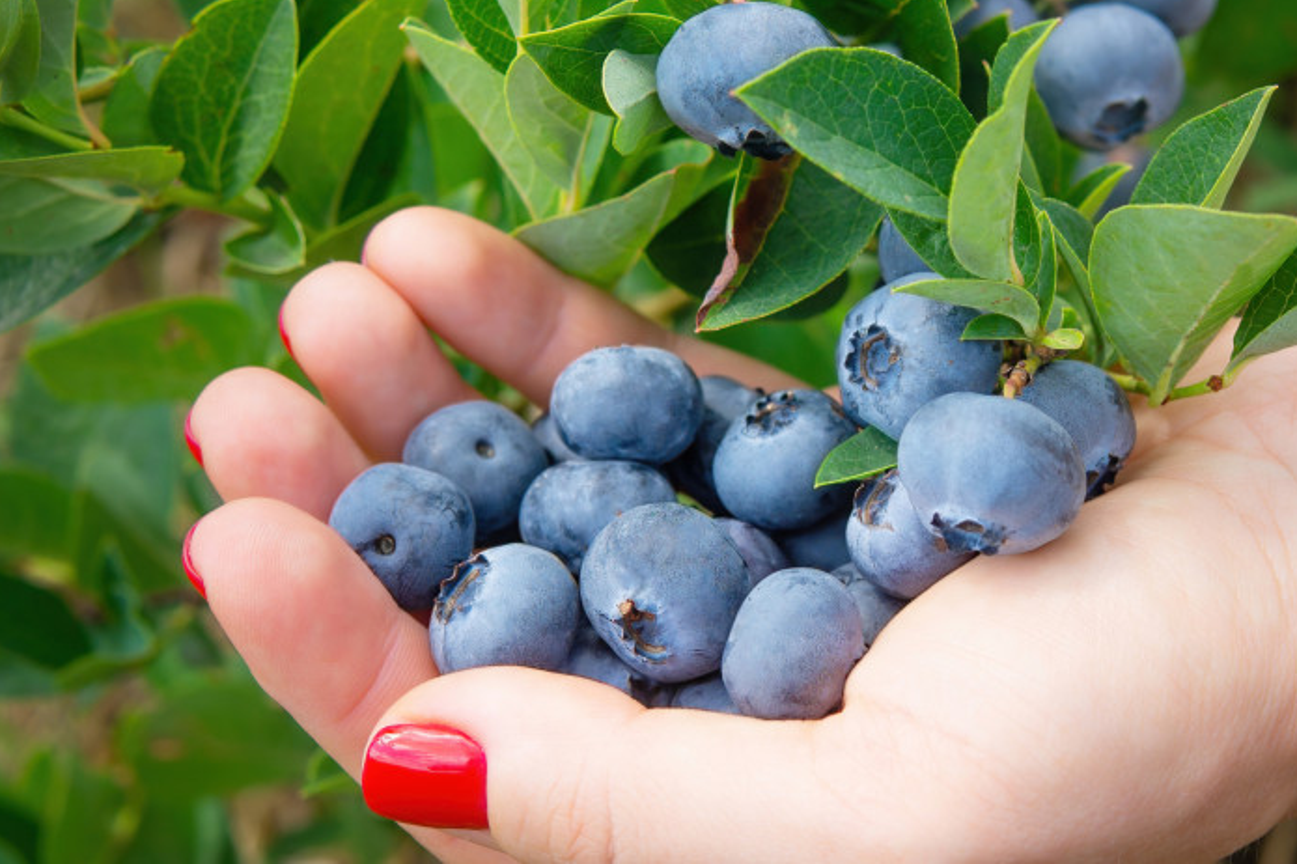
The segment joining the blueberry at (990, 473) and point (1187, 172) has a length of 37 mm.
From where the picture was taken, the blueberry at (990, 473) is about 163 mm away.
By my estimate, point (680, 583) is 183 mm from the camera.
In this image, the depth of point (788, 241) is roughly 192 mm.
Point (1187, 172) is at a depth of 175 mm.
The camera depth at point (1245, 683) is 175 mm.
